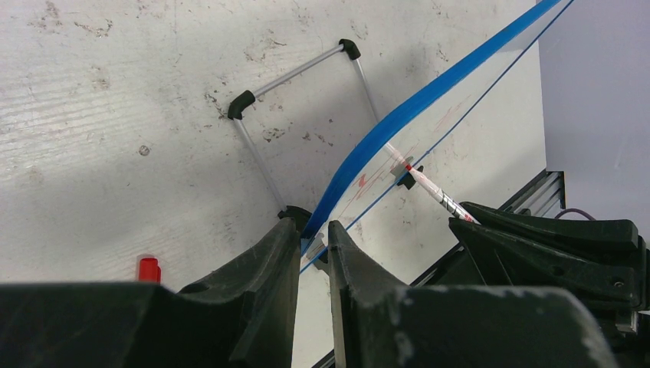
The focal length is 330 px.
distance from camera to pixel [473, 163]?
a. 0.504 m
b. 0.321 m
a
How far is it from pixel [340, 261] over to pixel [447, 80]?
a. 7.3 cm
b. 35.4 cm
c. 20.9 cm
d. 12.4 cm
a
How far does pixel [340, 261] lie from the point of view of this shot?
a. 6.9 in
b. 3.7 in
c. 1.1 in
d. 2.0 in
b
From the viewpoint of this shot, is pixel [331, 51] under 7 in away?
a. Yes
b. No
b
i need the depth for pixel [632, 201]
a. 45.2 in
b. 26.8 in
b
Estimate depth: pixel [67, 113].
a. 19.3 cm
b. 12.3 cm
a
